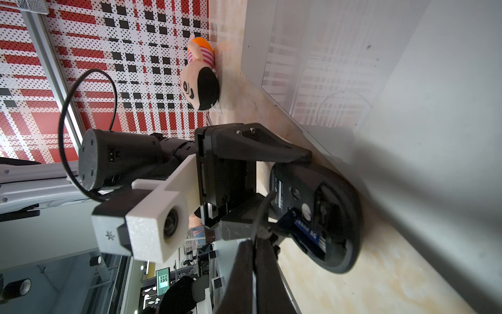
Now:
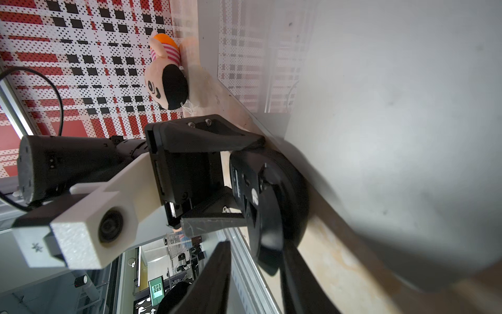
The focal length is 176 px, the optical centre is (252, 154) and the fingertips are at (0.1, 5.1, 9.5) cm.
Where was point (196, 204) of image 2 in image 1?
[232, 208]
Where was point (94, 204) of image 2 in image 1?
[160, 202]
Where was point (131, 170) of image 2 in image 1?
[183, 171]
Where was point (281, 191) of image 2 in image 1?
[341, 212]
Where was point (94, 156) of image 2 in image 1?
[144, 152]
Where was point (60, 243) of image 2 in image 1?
[131, 235]
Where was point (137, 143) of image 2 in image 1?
[178, 142]
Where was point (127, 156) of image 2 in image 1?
[170, 155]
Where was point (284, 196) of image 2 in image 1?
[343, 217]
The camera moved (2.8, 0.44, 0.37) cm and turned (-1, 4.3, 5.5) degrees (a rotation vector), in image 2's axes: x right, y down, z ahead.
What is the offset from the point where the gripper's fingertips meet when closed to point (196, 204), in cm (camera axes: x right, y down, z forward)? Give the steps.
Match in image 1: (232, 208)
Lens distortion: small
Without the rotation = (232, 208) rotated by (1, -4.3, -5.5) degrees = (224, 208)
Shift in x = 224 - 196 = 28 px
Pixels from centre = 224 - 252 = -28 px
Depth = (focal length * move right - pixels from centre * move ahead) / shift = (176 * 2.8 - (-28) * 0.37) / 28 = (492.8 - (-10.36)) / 28 = 503.16 / 28 = 18.0 cm
Right of the camera: about -5.8 cm
Down from the camera: about 4.8 cm
From the fingertips = (right, down, depth) - fingertips = (-5.8, 4.8, 18.0) - (0.1, 5.1, 9.5) = (-5.9, -0.3, 8.5) cm
Between the fingers? no
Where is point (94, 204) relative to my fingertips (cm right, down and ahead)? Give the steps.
Match in image 1: (160, 202)
Lens distortion: small
Without the rotation = (160, 202) rotated by (1, -4.3, -5.5) degrees = (148, 210)
Shift in x = 148 - 94 = 54 px
Pixels from centre = 148 - 252 = -104 px
Depth = (focal length * move right - pixels from centre * move ahead) / shift = (176 * 2.8 - (-104) * 0.37) / 54 = (492.8 - (-38.48)) / 54 = 531.28 / 54 = 9.8 cm
Right of the camera: about -8.9 cm
Down from the camera: about 2.6 cm
From the fingertips = (right, down, depth) - fingertips = (-8.9, 2.6, 9.8) - (0.1, 5.1, 9.5) = (-9.0, -2.5, 0.3) cm
Between the fingers? no
